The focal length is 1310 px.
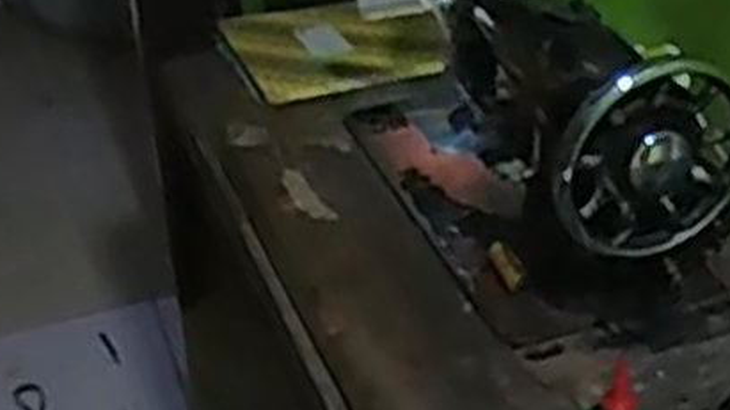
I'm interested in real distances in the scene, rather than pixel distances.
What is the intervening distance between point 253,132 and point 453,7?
9.30 inches

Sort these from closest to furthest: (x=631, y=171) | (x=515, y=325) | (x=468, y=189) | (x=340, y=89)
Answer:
(x=631, y=171), (x=515, y=325), (x=468, y=189), (x=340, y=89)

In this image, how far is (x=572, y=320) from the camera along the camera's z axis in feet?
2.987

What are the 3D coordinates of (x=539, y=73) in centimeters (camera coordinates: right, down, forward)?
(11.8, -8.9, 88.6)

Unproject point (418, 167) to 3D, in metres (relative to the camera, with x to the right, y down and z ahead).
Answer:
(0.045, -0.031, 1.104)

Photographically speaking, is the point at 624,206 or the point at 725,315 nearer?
the point at 624,206

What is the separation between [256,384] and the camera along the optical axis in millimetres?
1919

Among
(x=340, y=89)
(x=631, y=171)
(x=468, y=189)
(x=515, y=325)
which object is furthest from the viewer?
(x=340, y=89)

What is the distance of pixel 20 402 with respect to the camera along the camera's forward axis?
204.9cm

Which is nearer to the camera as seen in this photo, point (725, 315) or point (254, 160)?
point (725, 315)

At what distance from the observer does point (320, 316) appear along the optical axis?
3.119 ft

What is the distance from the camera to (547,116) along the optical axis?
33.61 inches

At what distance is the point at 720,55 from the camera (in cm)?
112.5

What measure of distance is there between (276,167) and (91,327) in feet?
3.789

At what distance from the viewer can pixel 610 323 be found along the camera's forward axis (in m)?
0.906

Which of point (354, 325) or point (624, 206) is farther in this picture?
point (354, 325)

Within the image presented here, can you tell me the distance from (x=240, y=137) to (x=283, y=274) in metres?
0.182

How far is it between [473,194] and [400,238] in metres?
0.077

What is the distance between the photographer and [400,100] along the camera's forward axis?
1199 mm

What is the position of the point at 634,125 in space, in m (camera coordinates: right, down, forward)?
(0.165, -0.049, 0.794)

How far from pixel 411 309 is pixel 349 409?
0.098 m

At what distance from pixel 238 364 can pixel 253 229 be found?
990mm

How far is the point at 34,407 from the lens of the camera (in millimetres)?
2035
